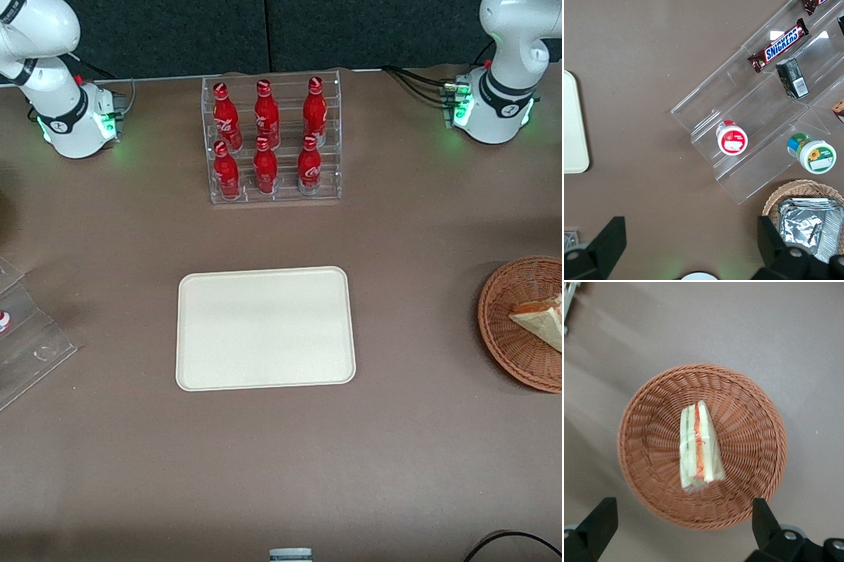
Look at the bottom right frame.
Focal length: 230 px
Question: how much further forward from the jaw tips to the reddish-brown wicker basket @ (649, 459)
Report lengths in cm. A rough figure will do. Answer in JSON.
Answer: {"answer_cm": 28}

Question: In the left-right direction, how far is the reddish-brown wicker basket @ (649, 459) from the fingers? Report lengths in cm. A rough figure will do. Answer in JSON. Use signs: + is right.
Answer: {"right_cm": -9}

